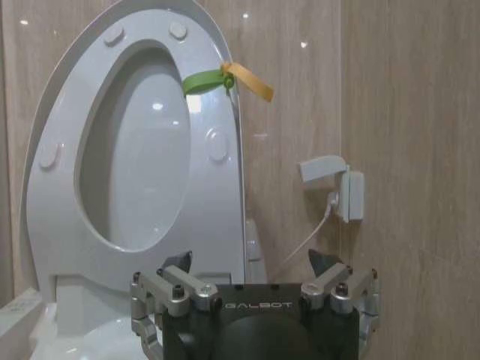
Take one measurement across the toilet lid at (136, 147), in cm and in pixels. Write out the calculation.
True size ~ 37.8 cm
Opposite edges: (28, 155), (238, 140)
Size in the image = sqrt((238 - 28)**2 + (155 - 140)**2) = 211 px
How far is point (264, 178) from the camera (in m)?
0.757
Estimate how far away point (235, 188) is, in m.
0.392
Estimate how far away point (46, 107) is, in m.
0.458
